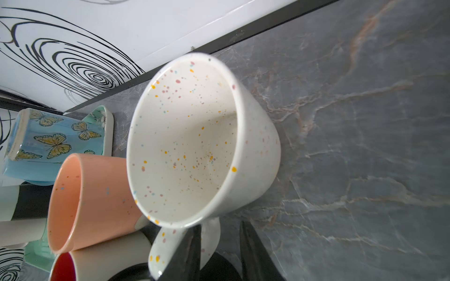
**Question:** Tearing strips off a print of this image starting at its bottom, which of the butterfly mug at (47, 136) or the orange mug at (94, 213) is torn away first?
**Answer:** the orange mug

**Question:** A shout from the camera bounces off each object. Which of the butterfly mug at (47, 136) or the orange mug at (94, 213) sends its echo back slower?
**Answer:** the butterfly mug

**Question:** Would the NumPy slice img[:, :img.shape[1] // 2] include the butterfly mug at (47, 136)?
**Answer:** yes

